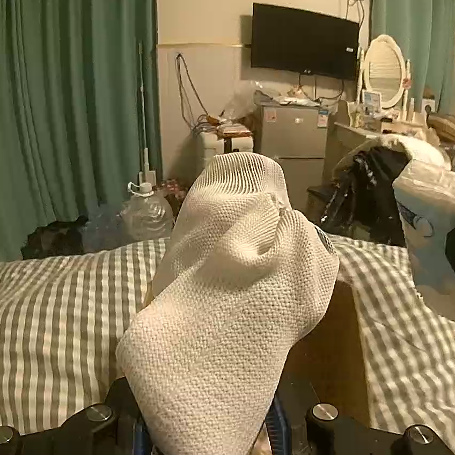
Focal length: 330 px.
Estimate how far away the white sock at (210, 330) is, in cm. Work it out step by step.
Real size: about 3.9 cm
Opposite edges: (149, 305), (284, 361)
Size in the image = sqrt((284 - 149)^2 + (361 - 305)^2) = 146 px
Depth = focal length * real size / size in the image = 330 * 3.9 / 146 = 8.8 cm
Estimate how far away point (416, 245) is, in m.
0.117
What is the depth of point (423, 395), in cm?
29.8
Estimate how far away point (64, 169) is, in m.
1.972
